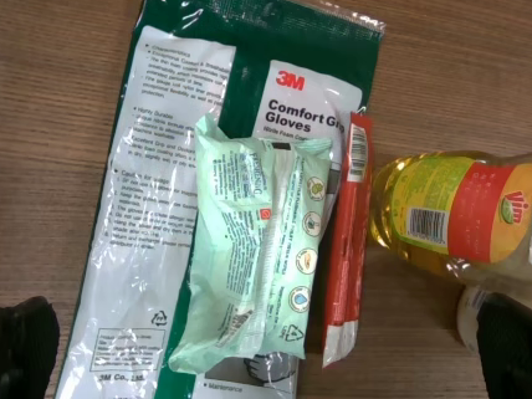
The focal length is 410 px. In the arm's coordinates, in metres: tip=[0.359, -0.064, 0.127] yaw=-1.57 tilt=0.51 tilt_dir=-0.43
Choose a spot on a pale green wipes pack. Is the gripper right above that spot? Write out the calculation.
Pale green wipes pack: pixel (247, 238)
Where the gripper would land: (217, 247)
Offset right in the picture ≈ 0.013 m
Offset up in the picture ≈ 0.005 m
Picture right, in the arm's axes = (cos(yaw), sin(yaw)) = (cos(-1.57), sin(-1.57)) = (0.001, -1.000)
Picture up, in the arm's axes = (-sin(yaw), cos(yaw)) = (1.000, 0.001)
Move = offset right · picture right + offset up · picture up = 0.013 · (0.001, -1.000) + 0.005 · (1.000, 0.001) = (0.005, -0.013) m
New position = tip + move = (0.359, -0.064) + (0.005, -0.013) = (0.364, -0.077) m
Distance to move = √(0.005² + (-0.013)²) = 0.014 m
Lined up (within 0.02 m)? 0.014 < 0.02, so yes
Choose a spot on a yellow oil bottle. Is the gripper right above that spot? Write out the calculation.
Yellow oil bottle: pixel (466, 205)
Where the gripper would land: (217, 247)
Offset right in the picture ≈ 0.100 m
Offset up in the picture ≈ 0.023 m
Picture right, in the arm's axes = (cos(yaw), sin(yaw)) = (cos(-1.57), sin(-1.57)) = (0.001, -1.000)
Picture up, in the arm's axes = (-sin(yaw), cos(yaw)) = (1.000, 0.001)
Move = offset right · picture right + offset up · picture up = 0.100 · (0.001, -1.000) + 0.023 · (1.000, 0.001) = (0.023, -0.100) m
New position = tip + move = (0.359, -0.064) + (0.023, -0.100) = (0.382, -0.164) m
Distance to move = √(0.023² + (-0.100)²) = 0.103 m
Lined up (within 0.02 m)? 0.103 ≥ 0.02, so no
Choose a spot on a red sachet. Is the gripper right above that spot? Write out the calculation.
Red sachet: pixel (348, 238)
Where the gripper would land: (217, 247)
Offset right in the picture ≈ 0.076 m
Offset up in the picture ≈ 0.000 m
Picture right, in the arm's axes = (cos(yaw), sin(yaw)) = (cos(-1.57), sin(-1.57)) = (0.001, -1.000)
Picture up, in the arm's axes = (-sin(yaw), cos(yaw)) = (1.000, 0.001)
Move = offset right · picture right + offset up · picture up = 0.076 · (0.001, -1.000) + 0.000 · (1.000, 0.001) = (0.000, -0.076) m
New position = tip + move = (0.359, -0.064) + (0.000, -0.076) = (0.359, -0.140) m
Distance to move = √(0.000² + (-0.076)²) = 0.076 m
Lined up (within 0.02 m)? 0.076 ≥ 0.02, so no
